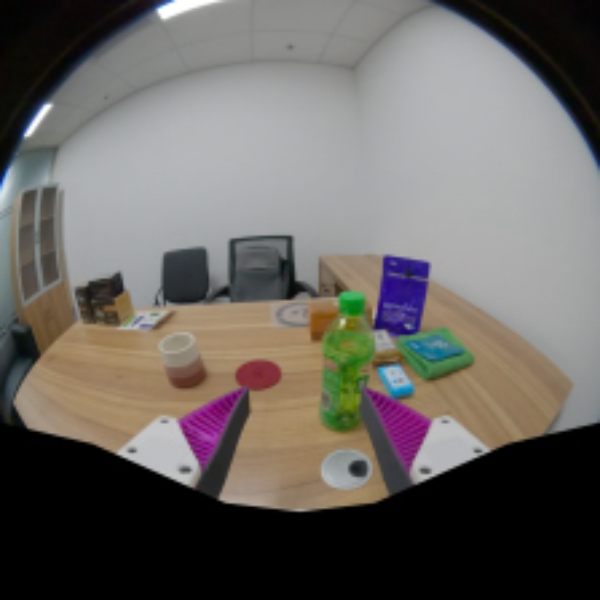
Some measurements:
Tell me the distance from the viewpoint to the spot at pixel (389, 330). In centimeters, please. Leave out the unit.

55.3

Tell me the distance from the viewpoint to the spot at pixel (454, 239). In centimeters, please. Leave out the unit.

82.8

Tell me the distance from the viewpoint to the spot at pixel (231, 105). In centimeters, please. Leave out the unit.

131.3

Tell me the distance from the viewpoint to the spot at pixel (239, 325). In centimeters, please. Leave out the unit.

62.6

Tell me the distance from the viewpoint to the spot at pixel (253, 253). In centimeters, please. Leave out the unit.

128.8

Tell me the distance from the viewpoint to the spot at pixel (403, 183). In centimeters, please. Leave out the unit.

113.9

